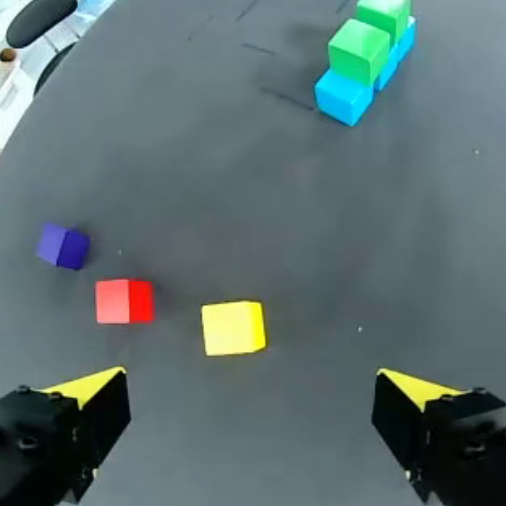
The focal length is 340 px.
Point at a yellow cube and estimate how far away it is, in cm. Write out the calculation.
Location: (233, 328)
Opposite edges: (231, 303), (236, 354)
Size in pixels = √((236 − 231)² + (354 − 303)²) = 51 px
True size ≈ 3.0 cm
Depth = focal length × true size ÷ size in pixels = 340 × 3.0 ÷ 51 = 20.0 cm
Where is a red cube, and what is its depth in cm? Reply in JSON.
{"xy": [125, 301], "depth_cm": 21.6}
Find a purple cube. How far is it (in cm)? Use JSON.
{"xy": [60, 244], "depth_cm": 24.2}
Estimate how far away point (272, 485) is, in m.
0.196
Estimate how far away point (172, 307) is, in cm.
23.8
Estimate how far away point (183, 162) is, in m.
0.256
